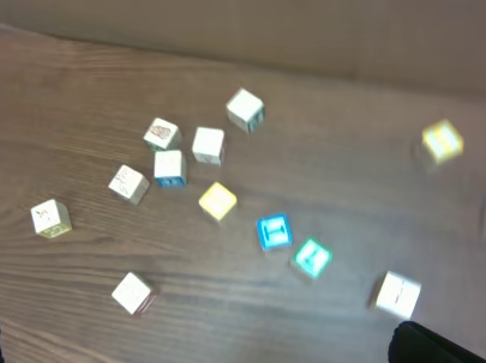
The white printed cube at 129,185 lies to the gripper's left.
Distance from the claw tips to the cream cube at 163,134 is estimated at 36.6 centimetres.
Ignoring sideways offset, the white printed cube at 129,185 is ahead of the fingertips along the gripper's pointing direction by 32.5 centimetres.
